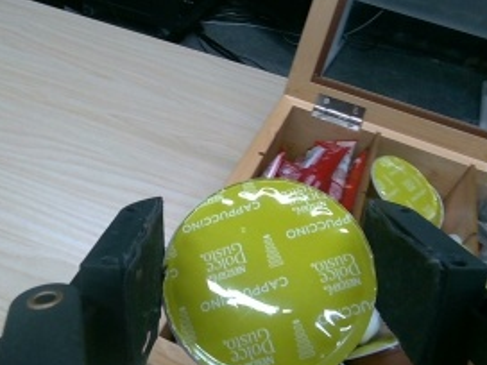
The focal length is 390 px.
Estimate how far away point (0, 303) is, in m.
0.25
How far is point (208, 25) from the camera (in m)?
1.96
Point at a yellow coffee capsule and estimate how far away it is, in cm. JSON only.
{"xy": [269, 285], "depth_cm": 8.0}
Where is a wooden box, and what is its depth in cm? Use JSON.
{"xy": [453, 151], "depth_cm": 28.9}
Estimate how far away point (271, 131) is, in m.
0.28
